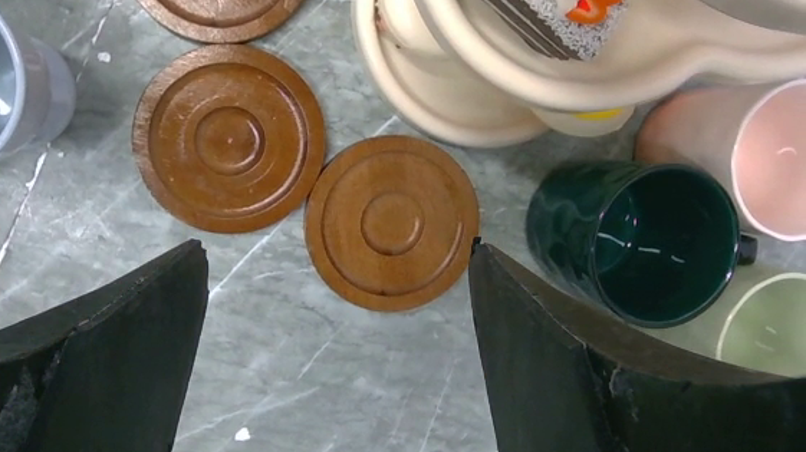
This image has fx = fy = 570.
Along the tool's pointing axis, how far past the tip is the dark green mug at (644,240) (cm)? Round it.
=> 13 centimetres.
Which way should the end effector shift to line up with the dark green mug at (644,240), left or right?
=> Right.
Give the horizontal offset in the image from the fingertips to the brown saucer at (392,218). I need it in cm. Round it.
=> Right: 3 centimetres.
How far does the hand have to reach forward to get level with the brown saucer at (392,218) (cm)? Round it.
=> 13 centimetres.
